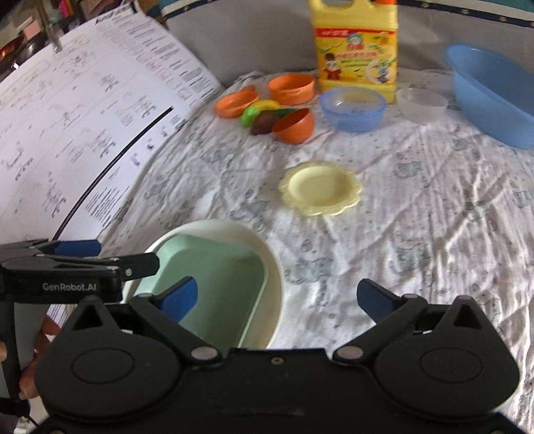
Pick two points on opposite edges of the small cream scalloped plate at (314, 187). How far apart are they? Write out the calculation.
Real size ~ 9.9 cm
Opposite edges: (279, 190), (362, 186)
Apparent size = sqrt((362 - 279)**2 + (190 - 186)**2) = 83 px
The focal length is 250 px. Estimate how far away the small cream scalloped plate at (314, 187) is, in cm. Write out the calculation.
Distance = focal length * real size / apparent size = 250 * 9.9 / 83 = 29.8 cm
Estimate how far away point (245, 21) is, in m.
0.47
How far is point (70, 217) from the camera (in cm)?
33.3
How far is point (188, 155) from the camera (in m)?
0.41
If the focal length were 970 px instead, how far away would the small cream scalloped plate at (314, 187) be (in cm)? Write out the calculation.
Distance = focal length * real size / apparent size = 970 * 9.9 / 83 = 115.7 cm
